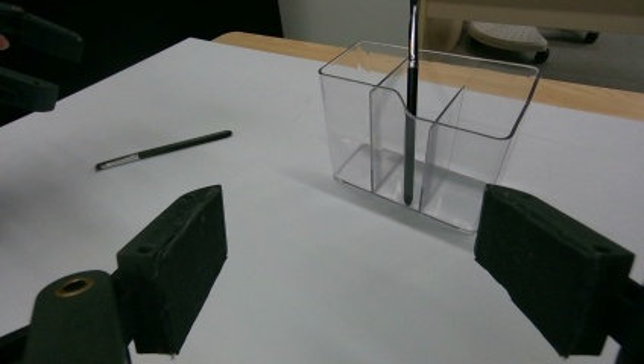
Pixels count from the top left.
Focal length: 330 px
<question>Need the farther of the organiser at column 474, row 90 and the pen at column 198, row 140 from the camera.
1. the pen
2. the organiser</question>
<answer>1</answer>
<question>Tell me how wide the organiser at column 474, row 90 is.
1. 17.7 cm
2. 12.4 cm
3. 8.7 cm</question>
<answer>2</answer>
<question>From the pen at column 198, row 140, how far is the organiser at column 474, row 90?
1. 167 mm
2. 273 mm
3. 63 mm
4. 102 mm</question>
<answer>2</answer>
